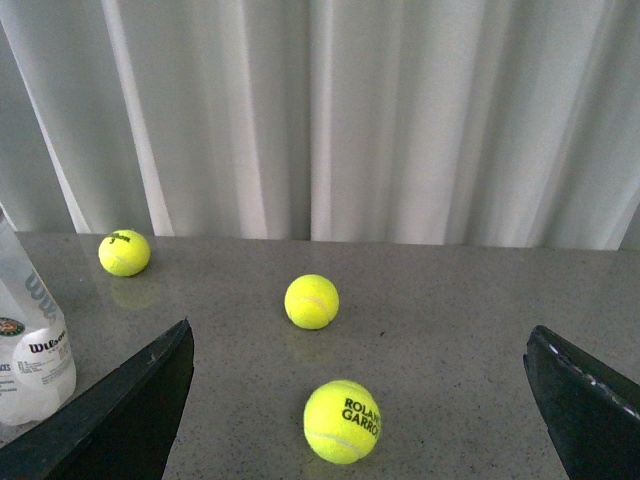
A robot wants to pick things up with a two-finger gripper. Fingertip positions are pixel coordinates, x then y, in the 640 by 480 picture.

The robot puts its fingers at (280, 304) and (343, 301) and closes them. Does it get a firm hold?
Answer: Yes

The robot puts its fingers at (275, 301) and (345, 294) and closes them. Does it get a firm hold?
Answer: Yes

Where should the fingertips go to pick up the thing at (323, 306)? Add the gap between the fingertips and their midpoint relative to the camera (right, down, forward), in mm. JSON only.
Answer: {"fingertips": [[281, 307], [343, 301]], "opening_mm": 78, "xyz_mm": [-9, 74, 495]}

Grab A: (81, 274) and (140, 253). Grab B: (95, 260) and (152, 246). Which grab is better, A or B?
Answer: B

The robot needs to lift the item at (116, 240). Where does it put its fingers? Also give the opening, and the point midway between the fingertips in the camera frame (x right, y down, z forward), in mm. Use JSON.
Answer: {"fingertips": [[96, 263], [152, 245]], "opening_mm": 82, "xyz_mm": [-289, 14, 590]}

